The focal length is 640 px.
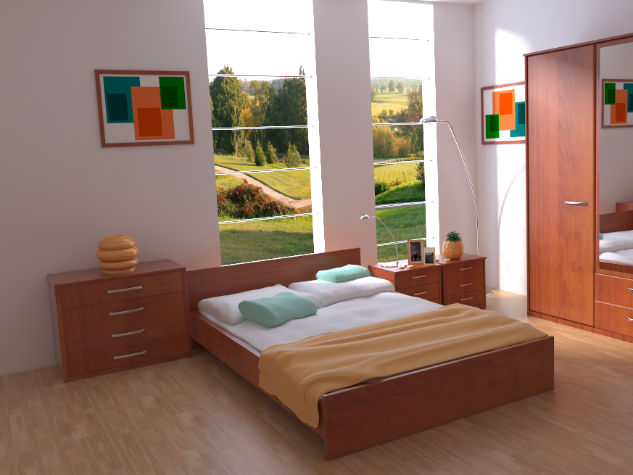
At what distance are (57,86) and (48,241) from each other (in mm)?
1012

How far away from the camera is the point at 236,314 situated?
13.3 ft

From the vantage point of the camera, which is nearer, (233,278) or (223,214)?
(233,278)

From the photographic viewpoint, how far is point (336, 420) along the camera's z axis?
285cm

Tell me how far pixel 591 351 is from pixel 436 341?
1339mm

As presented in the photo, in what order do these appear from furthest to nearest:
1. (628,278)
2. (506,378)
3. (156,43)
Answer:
(156,43) → (628,278) → (506,378)

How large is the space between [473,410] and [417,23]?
5.37 m

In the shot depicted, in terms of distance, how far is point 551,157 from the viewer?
4.60 meters

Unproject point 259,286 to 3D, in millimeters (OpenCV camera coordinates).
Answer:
(-417, 358, 4773)

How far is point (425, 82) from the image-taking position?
5.77m

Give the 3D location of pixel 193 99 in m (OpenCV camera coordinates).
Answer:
(-0.88, -1.00, 4.66)

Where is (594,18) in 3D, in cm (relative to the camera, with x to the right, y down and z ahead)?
(206, -162, 467)

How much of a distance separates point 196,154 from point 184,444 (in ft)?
7.47

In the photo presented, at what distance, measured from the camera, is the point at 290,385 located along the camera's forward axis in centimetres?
310

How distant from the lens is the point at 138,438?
3.19 m

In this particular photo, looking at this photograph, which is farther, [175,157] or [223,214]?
[223,214]

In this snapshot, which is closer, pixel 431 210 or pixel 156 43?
pixel 156 43

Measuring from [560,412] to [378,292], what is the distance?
1.65m

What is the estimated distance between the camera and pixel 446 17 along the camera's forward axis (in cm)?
564

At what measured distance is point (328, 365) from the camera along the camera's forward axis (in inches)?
123

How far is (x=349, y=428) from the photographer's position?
9.47 feet

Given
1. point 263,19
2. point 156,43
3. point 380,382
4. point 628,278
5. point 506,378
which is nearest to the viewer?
point 380,382

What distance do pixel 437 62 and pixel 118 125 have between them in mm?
2826
